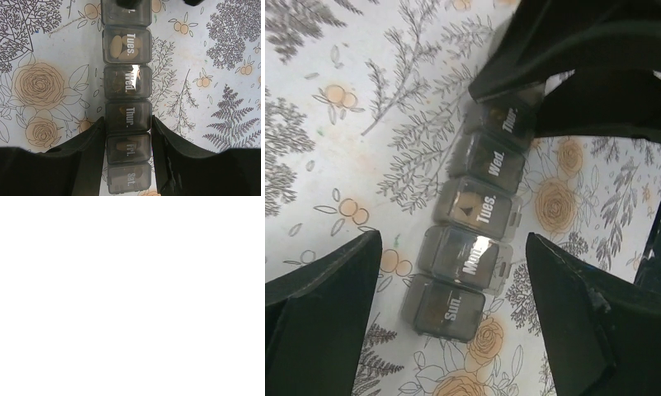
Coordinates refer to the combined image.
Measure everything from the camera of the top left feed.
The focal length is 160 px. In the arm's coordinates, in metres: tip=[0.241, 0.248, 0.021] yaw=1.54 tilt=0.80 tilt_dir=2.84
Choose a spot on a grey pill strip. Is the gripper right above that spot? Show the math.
Grey pill strip: pixel (128, 86)
Spot straight below the gripper: (129, 120)
Gap right in the picture: about -0.005 m
Gap up in the picture: about 0.032 m
Picture right, in the arm's axes = (cos(yaw), sin(yaw)) = (cos(1.54), sin(1.54)) = (0.031, 1.000)
Picture up, in the arm's axes = (-sin(yaw), cos(yaw)) = (-1.000, 0.031)
Move = gap right * picture right + gap up * picture up = -0.005 * (0.031, 1.000) + 0.032 * (-1.000, 0.031) = (-0.032, -0.004) m
Goal = tip + move = (0.241, 0.248) + (-0.032, -0.004) = (0.209, 0.244) m
Length of the move = sqrt((-0.032)^2 + (-0.004)^2) = 0.032 m
Lined up (within 0.02 m)? 0.032 >= 0.02, so no
